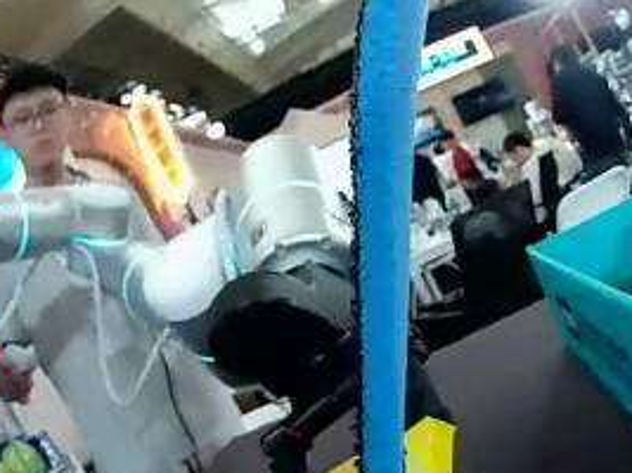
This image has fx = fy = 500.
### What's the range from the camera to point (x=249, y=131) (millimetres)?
8045 millimetres.

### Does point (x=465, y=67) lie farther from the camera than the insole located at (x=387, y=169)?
Yep.

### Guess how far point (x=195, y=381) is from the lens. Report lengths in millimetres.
Somewhere near 1052 millimetres.

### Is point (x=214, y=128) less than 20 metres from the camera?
Yep.

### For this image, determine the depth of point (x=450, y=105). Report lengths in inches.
Depth: 278.4 inches.

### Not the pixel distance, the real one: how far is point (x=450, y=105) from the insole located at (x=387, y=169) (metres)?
About 7.543 metres, straight-line.

